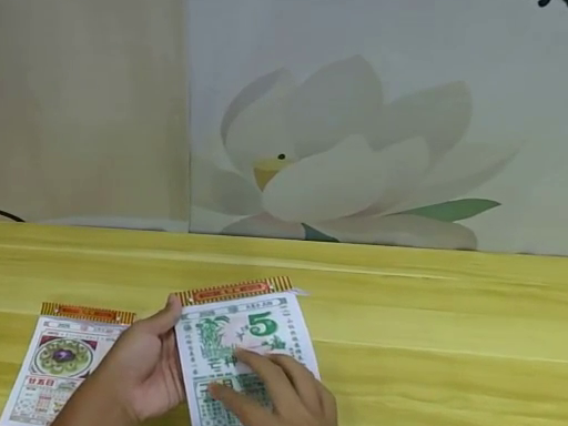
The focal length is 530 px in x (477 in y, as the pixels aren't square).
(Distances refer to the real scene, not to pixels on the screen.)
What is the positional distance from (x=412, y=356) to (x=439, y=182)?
25.1cm

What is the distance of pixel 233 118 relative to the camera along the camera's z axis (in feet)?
2.25

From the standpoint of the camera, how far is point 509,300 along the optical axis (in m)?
0.80

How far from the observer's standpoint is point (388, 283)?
2.680 ft

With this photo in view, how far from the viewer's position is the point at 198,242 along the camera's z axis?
0.82m

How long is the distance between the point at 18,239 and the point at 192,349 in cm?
40.8

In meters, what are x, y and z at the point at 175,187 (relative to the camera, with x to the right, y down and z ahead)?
(-0.151, -0.041, 0.755)

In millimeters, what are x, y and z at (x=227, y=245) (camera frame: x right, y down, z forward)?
(-85, 55, 830)

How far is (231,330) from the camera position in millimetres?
526

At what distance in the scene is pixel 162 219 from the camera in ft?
2.65

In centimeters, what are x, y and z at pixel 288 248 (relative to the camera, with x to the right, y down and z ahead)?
(0.4, 5.9, 84.4)

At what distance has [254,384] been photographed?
49.9cm

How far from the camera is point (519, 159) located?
2.507ft

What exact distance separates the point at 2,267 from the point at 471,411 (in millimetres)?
606

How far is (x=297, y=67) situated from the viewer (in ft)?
2.12

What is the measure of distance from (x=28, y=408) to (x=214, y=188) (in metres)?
0.40
